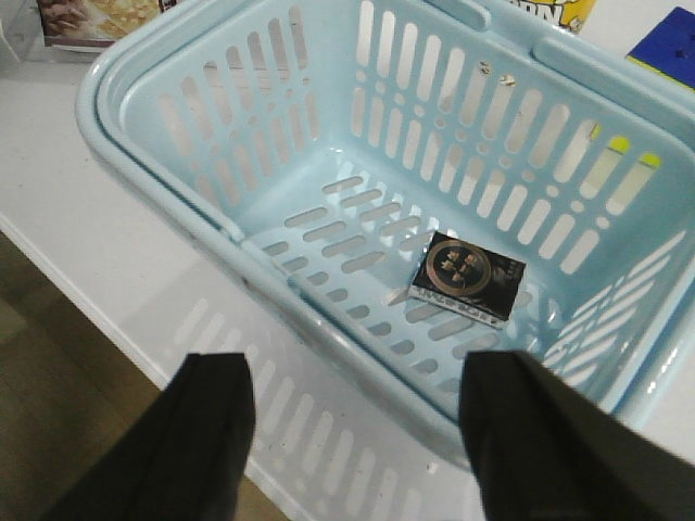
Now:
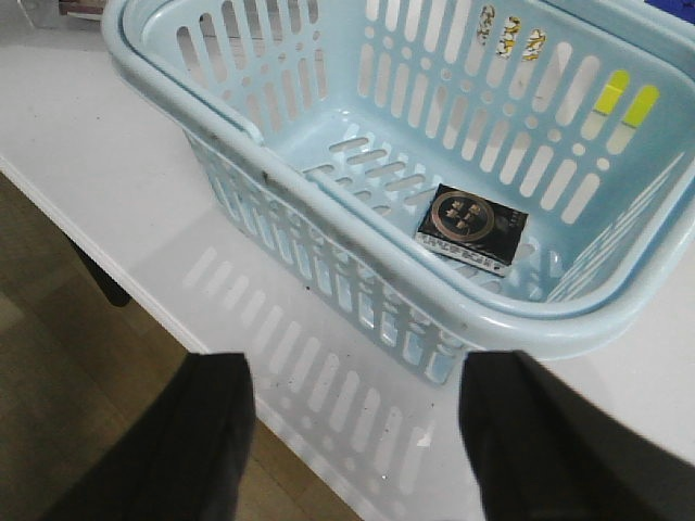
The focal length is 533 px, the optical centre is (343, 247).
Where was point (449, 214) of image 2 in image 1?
[444, 266]
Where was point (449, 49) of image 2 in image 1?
[442, 99]
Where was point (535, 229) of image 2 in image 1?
[534, 276]
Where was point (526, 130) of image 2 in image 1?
[523, 183]
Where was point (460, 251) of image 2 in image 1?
[456, 304]
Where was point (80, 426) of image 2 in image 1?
[86, 435]
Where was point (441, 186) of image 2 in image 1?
[436, 233]
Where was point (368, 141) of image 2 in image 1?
[363, 181]
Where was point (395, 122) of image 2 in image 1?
[390, 162]
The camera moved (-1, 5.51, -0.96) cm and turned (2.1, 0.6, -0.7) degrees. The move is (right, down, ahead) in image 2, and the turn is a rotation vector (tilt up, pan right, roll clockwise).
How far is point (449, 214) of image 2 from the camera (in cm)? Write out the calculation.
Same point in image 1: (444, 266)
Lens distortion: small
Corrected for the turn = (444, 266) rotated by (-2.1, -0.6, 0.7) degrees = (438, 287)
Disparity in y = 287 − 214 = 73 px
Pixels from centre = 287 − 247 = 40 px
Depth = (focal length × move down − pixels from centre × move ahead) / disparity = (533 × 5.51 − 40 × (-0.96)) / 73 = (2936.83 − (-38.4)) / 73 = 2975.23 / 73 = 40.8 cm
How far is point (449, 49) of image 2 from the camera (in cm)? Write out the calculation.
Same point in image 1: (442, 99)
Lens distortion: small
Corrected for the turn = (442, 99) rotated by (-2.1, -0.6, 0.7) degrees = (437, 121)
Disparity in y = 121 − 49 = 72 px
Pixels from centre = 121 − 247 = -126 px
Depth = (focal length × move down − pixels from centre × move ahead) / disparity = (533 × 5.51 − (-126) × (-0.96)) / 72 = (2936.83 − 120.96) / 72 = 2815.87 / 72 = 39.1 cm
